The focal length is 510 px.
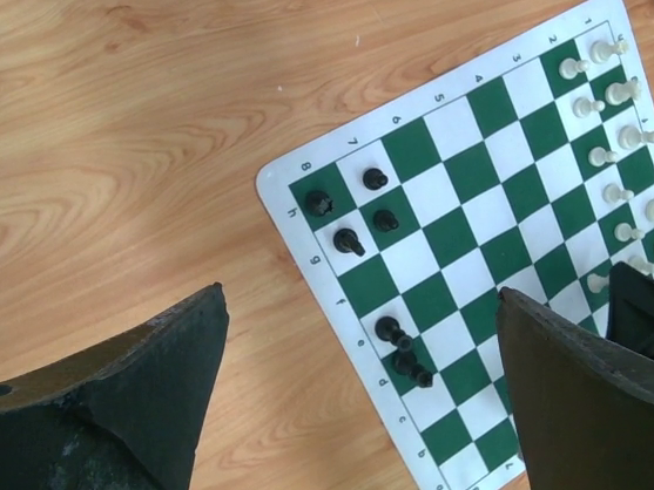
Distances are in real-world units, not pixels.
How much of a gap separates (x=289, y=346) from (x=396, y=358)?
8.2 centimetres

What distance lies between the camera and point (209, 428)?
1.185 feet

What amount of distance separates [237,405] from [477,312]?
19.5 cm

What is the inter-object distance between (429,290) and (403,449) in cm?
13.0

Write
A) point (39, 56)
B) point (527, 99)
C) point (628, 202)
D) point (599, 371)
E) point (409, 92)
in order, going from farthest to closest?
point (628, 202)
point (527, 99)
point (409, 92)
point (39, 56)
point (599, 371)

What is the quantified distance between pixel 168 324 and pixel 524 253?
35.1 cm

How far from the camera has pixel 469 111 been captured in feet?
1.223

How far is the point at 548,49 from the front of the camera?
15.09 inches

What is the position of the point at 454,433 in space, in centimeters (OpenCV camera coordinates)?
(10.5, 15.5, 41.1)

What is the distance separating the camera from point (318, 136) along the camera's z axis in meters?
0.350

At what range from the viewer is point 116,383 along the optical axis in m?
0.085

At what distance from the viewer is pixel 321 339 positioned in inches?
14.64

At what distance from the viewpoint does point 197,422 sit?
12.6cm

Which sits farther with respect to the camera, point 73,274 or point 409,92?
point 409,92

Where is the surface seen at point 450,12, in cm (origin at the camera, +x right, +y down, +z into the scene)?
(9.0, -17.0, 36.0)

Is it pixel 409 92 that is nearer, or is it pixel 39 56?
pixel 39 56

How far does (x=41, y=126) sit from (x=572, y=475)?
0.324 meters

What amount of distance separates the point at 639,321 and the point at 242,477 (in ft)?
1.017

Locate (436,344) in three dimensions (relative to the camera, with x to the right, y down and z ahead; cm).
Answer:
(8.6, 7.8, 39.5)

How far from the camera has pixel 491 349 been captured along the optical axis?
0.408 metres

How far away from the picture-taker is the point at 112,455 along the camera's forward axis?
8.4 centimetres

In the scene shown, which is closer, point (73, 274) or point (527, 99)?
point (73, 274)

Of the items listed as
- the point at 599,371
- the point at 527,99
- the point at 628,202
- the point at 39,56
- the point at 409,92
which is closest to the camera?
the point at 599,371
